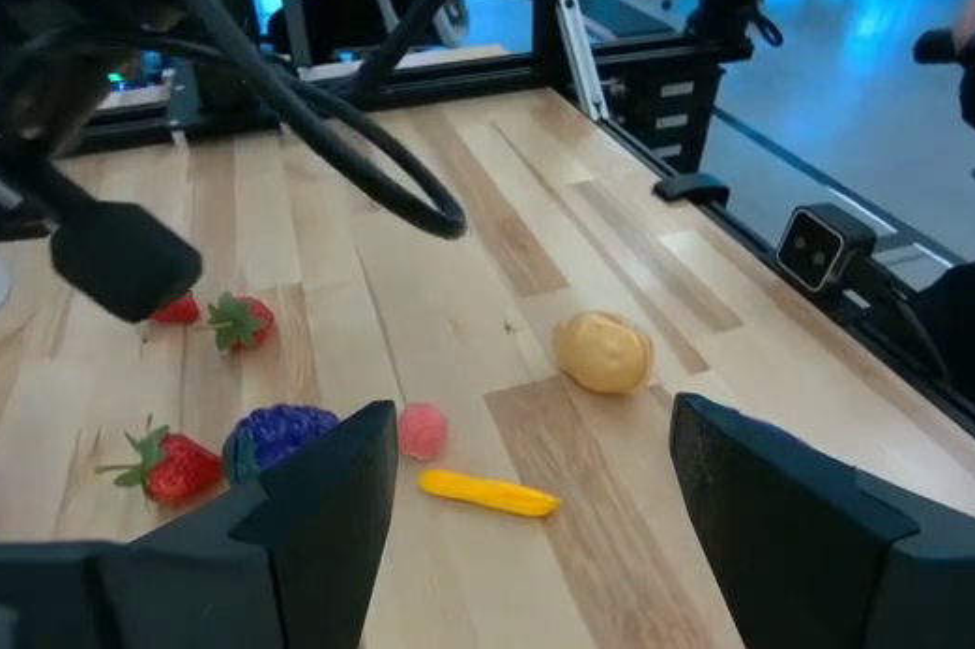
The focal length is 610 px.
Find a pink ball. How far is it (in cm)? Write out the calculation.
Position in the image: (422, 418)
Opposite edges: (422, 403), (422, 461)
Apparent span = 461 − 403 = 58 px
True span ≈ 2.9 cm
Distance from the camera = focal length × true span / apparent span = 610 × 2.9 / 58 = 30.5 cm
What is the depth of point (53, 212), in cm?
21.1
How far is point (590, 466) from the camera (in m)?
0.305
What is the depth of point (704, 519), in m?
0.094
